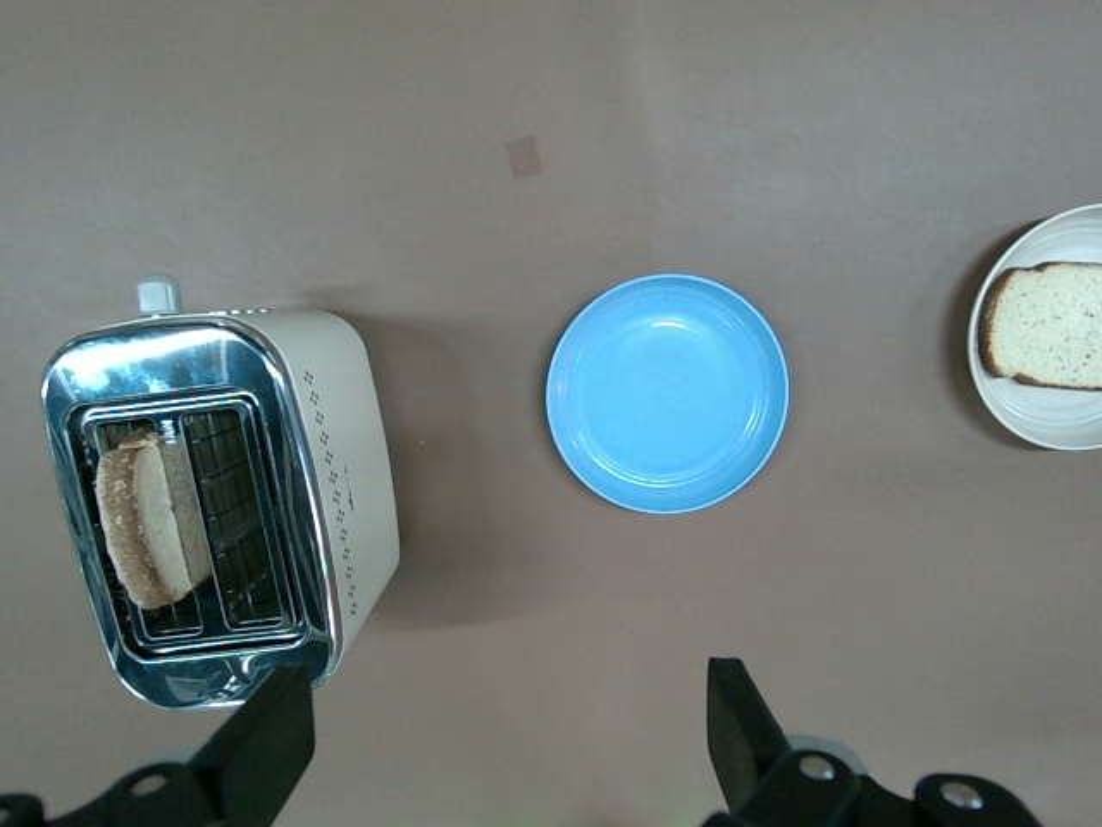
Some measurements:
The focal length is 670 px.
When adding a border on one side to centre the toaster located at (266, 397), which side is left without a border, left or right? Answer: right
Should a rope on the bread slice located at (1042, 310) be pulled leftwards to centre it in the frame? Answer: yes
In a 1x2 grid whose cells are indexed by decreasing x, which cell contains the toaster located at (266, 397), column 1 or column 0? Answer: column 1
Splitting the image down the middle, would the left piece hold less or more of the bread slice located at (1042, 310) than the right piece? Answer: less
